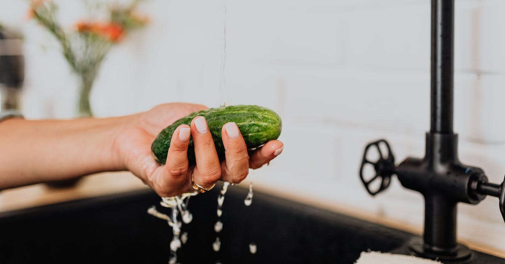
The estimated depth of the faucet body at pixel <440, 193> from the camera is 72.8 cm.
The range from the camera to the faucet base is 74.0 cm.
The scene depth at point <483, 150> is 80.0 cm.
The green cucumber appears at a camera distance of 68.6 cm.
A straight line from the green cucumber at pixel <216, 118> to point <440, 76> would be 23.1 cm long.
